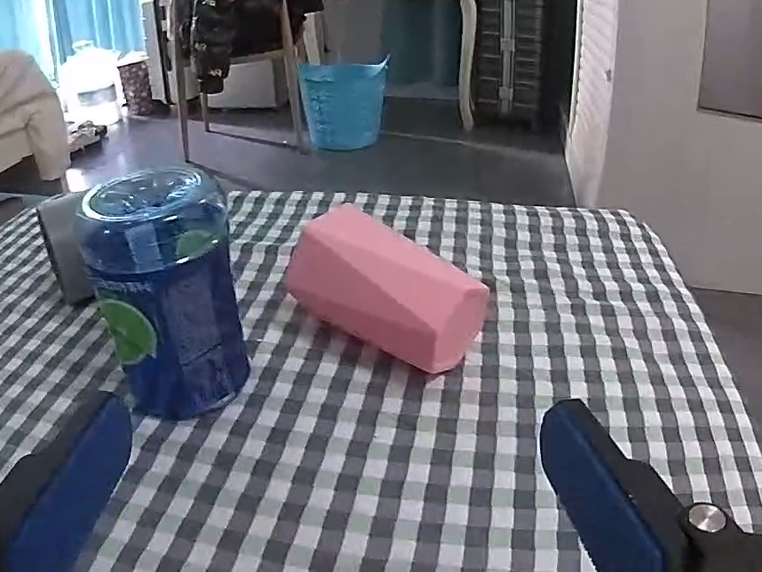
Would a 80mm slot accommodate the pink cup widthwise?
Yep
wondering how long the pink cup is
No need to be exact.
107mm
